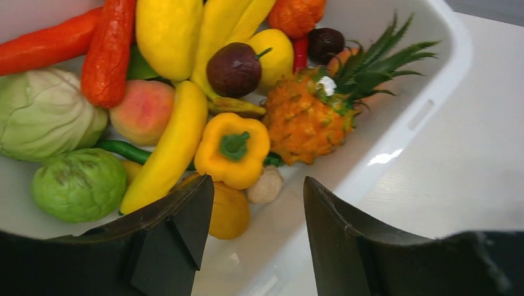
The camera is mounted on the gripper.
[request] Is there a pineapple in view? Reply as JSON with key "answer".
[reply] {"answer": "yes"}
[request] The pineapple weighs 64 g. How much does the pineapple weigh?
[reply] 64 g
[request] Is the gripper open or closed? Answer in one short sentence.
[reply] The gripper is open.
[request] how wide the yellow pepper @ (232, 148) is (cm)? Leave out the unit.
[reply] 6.1
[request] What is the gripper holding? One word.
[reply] Nothing
